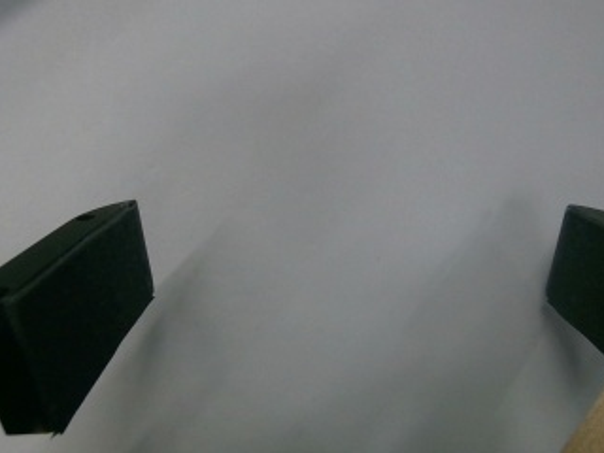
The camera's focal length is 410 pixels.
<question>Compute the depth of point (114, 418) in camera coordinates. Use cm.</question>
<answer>9.8 cm</answer>
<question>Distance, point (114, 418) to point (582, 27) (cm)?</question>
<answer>17.3 cm</answer>
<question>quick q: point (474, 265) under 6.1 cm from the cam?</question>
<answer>No</answer>
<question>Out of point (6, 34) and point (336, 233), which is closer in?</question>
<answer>Point (336, 233)</answer>
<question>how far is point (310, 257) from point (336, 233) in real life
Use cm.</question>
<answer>1.0 cm</answer>
